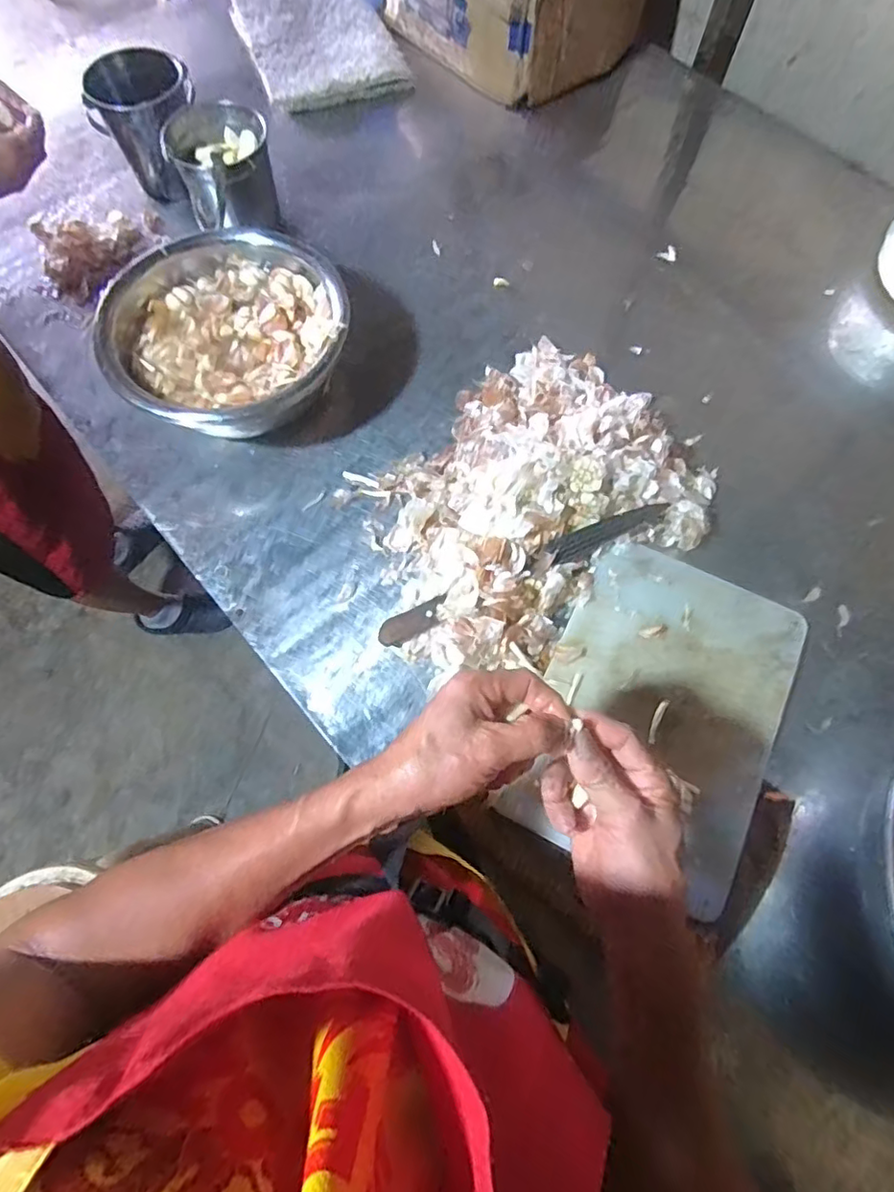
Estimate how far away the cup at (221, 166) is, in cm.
81.6
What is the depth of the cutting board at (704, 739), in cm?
61.0
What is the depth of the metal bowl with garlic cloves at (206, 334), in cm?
73.1
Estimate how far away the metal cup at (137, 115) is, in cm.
87.1
